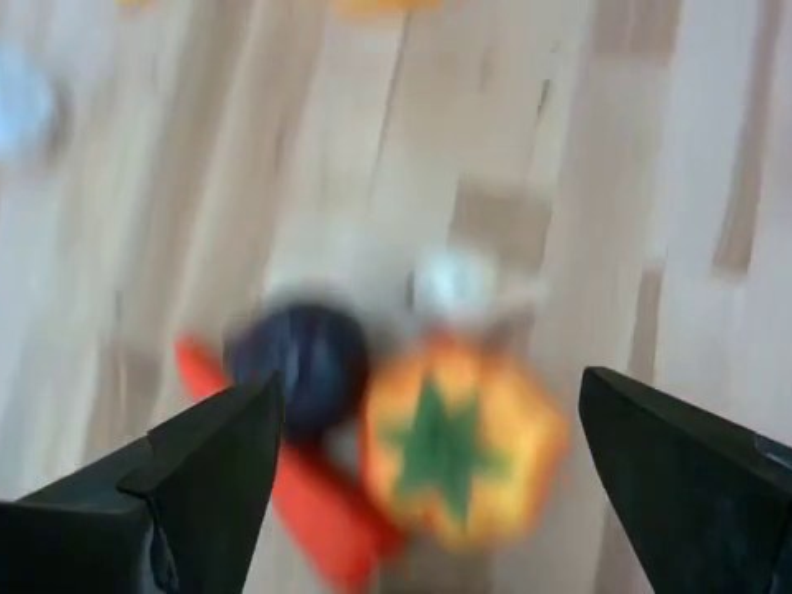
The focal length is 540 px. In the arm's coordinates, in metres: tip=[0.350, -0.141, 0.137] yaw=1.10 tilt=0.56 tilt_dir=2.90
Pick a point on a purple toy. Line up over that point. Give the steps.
Purple toy: at (299, 358)
Where the gripper would land: (445, 400)
Gap right in the picture ≈ -0.055 m
Gap up in the picture ≈ 0.015 m
Picture right, in the arm's axes = (cos(yaw), sin(yaw)) = (cos(1.10), sin(1.10)) = (0.454, 0.891)
Picture up, in the arm's axes = (-sin(yaw), cos(yaw)) = (-0.891, 0.454)
Move = gap right × picture right + gap up × picture up = -0.055 × (0.454, 0.891) + 0.015 × (-0.891, 0.454) = (-0.038, -0.042) m
New position = tip + move = (0.350, -0.141) + (-0.038, -0.042) = (0.312, -0.183) m
Distance to move = √((-0.038)² + (-0.042)²) = 0.057 m
Lined up already (within 0.02 m)? 0.057 ≥ 0.02, so no
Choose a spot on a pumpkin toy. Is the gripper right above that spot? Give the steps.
Pumpkin toy: at (459, 444)
Where the gripper would land: (445, 400)
Gap right in the picture ≈ 0.005 m
Gap up in the picture ≈ -0.016 m
Picture right, in the arm's axes = (cos(yaw), sin(yaw)) = (cos(1.10), sin(1.10)) = (0.454, 0.891)
Picture up, in the arm's axes = (-sin(yaw), cos(yaw)) = (-0.891, 0.454)
Move = gap right × picture right + gap up × picture up = 0.005 × (0.454, 0.891) + (-0.016) × (-0.891, 0.454) = (0.017, -0.003) m
New position = tip + move = (0.350, -0.141) + (0.017, -0.003) = (0.367, -0.144) m
Distance to move = √(0.017² + (-0.003)²) = 0.017 m
Lined up (within 0.02 m)? 0.017 < 0.02, so yes
